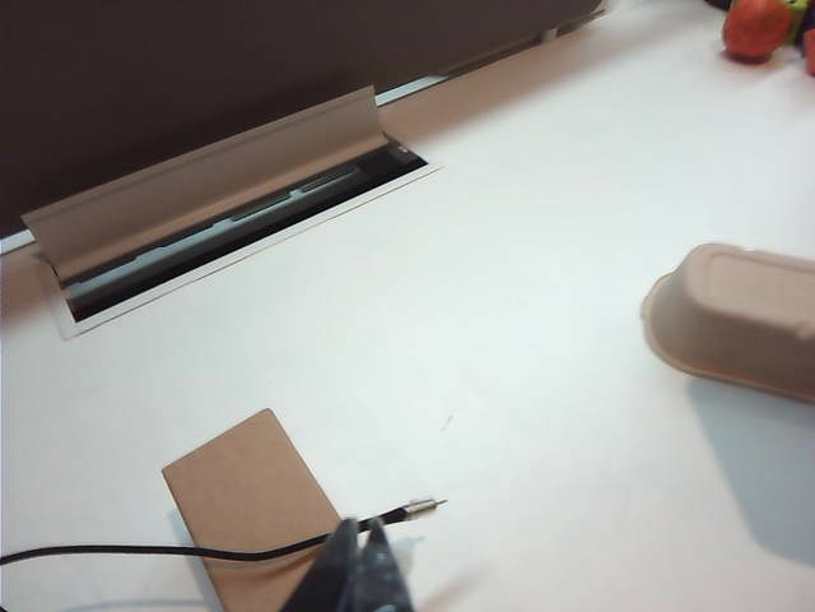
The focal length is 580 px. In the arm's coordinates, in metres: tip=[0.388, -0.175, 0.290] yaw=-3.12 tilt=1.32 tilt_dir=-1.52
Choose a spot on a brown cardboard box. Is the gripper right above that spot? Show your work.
Brown cardboard box: pixel (247, 494)
Going straight down, the gripper lands: below the picture
Offset right in the picture ~ -0.103 m
Offset up in the picture ~ 0.112 m
Picture right, in the arm's axes = (cos(yaw), sin(yaw)) = (cos(-3.12), sin(-3.12)) = (-1.000, -0.022)
Picture up, in the arm's axes = (-sin(yaw), cos(yaw)) = (0.022, -1.000)
Move = offset right * picture right + offset up * picture up = -0.103 * (-1.000, -0.022) + 0.112 * (0.022, -1.000) = (0.105, -0.110) m
New position = tip + move = (0.388, -0.175) + (0.105, -0.110) = (0.493, -0.285) m
Distance to move = sqrt(0.105**2 + (-0.110)**2) = 0.152 m
Lined up (within 0.02 m)? 0.152 >= 0.02, so no
